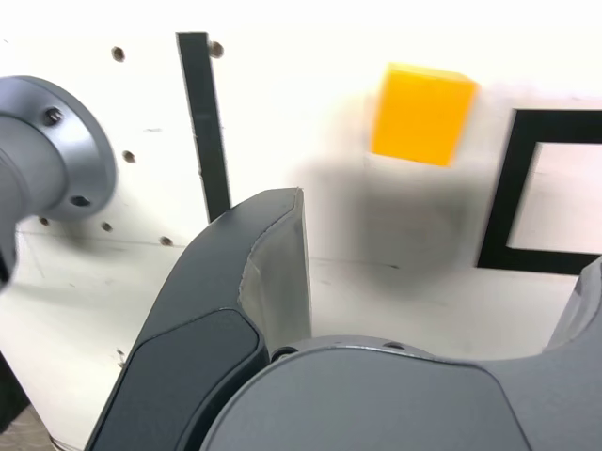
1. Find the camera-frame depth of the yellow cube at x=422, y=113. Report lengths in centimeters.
17.1 cm.
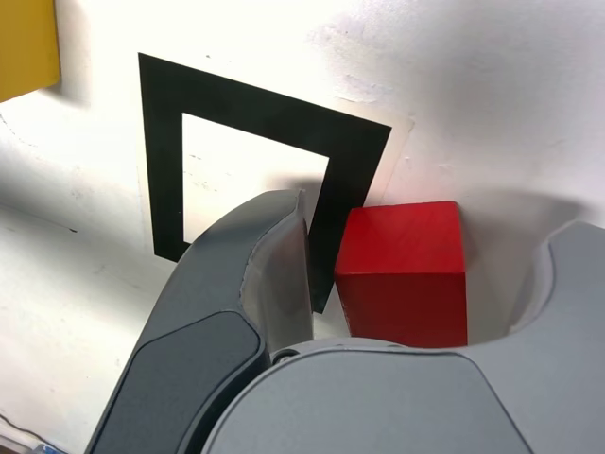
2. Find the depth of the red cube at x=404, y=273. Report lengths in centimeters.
11.3 cm.
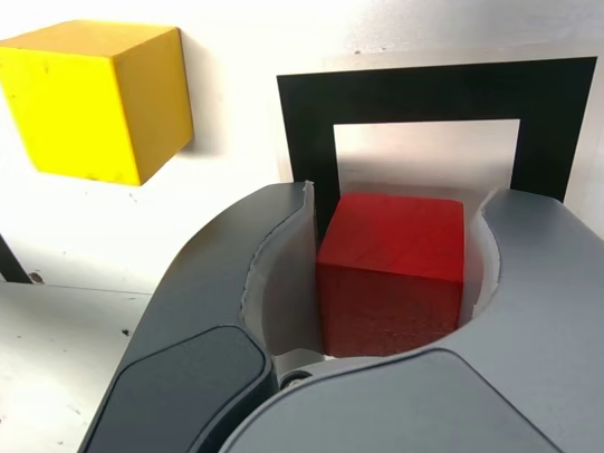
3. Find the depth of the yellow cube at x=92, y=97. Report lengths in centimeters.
12.4 cm.
